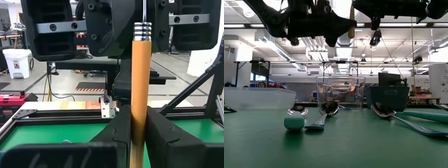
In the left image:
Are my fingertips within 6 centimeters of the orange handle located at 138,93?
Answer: Yep
